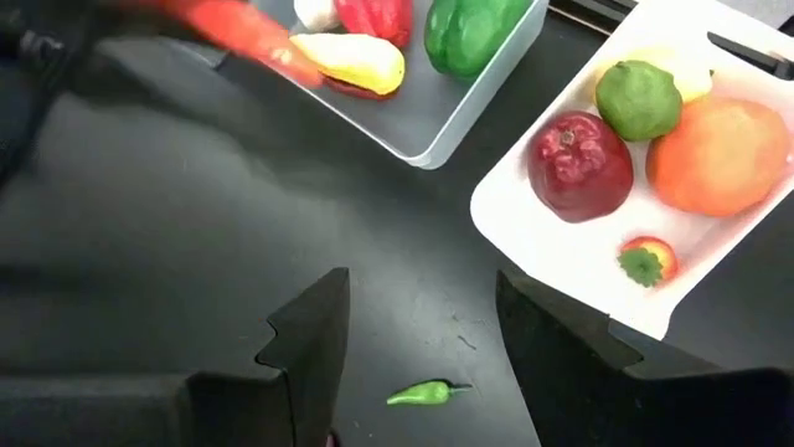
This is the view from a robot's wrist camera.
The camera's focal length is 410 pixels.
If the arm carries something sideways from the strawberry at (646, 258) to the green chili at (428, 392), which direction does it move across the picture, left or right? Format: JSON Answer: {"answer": "left"}
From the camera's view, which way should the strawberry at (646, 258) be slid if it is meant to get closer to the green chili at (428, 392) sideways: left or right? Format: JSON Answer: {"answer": "left"}
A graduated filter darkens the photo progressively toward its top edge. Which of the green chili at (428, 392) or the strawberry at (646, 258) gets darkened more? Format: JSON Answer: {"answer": "the strawberry"}
